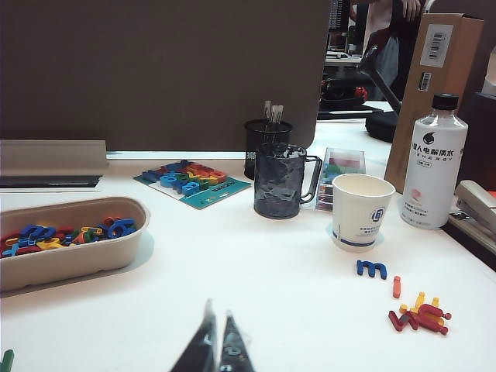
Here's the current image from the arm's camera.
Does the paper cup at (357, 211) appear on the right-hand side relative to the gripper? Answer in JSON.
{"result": true}

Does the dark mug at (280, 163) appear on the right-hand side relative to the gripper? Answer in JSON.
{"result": true}

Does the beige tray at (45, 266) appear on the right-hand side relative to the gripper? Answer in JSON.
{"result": false}

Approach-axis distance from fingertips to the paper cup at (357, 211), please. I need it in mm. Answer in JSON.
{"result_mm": 288}

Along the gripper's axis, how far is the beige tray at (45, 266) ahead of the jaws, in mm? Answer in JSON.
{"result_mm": 194}

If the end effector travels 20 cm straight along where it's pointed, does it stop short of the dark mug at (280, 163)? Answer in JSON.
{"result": true}

